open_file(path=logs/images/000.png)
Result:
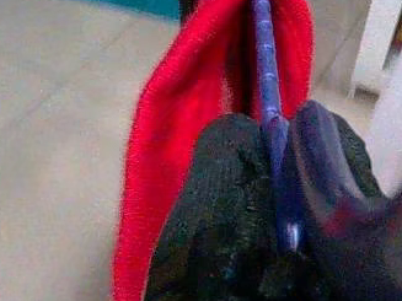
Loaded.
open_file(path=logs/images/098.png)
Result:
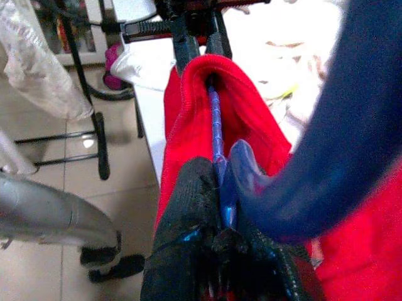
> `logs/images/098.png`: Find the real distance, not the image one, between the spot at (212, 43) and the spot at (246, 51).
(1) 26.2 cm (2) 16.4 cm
(1) 26.2 cm
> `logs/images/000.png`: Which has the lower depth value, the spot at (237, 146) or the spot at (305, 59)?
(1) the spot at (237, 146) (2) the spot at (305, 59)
(1) the spot at (237, 146)
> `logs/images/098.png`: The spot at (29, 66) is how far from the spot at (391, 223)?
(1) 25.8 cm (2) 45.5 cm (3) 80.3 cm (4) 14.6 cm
(3) 80.3 cm
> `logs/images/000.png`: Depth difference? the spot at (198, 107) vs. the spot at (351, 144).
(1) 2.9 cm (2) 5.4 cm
(2) 5.4 cm
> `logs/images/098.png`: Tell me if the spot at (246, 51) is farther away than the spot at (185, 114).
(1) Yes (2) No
(1) Yes
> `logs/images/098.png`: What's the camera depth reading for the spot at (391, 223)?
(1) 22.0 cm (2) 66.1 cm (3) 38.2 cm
(1) 22.0 cm
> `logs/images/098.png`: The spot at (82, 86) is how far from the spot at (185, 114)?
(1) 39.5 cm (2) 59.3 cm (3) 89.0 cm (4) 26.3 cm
(3) 89.0 cm
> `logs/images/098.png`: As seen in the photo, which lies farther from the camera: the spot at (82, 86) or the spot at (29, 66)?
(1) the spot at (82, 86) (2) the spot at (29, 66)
(1) the spot at (82, 86)
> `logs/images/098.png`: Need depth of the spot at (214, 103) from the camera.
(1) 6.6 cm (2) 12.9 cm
(2) 12.9 cm
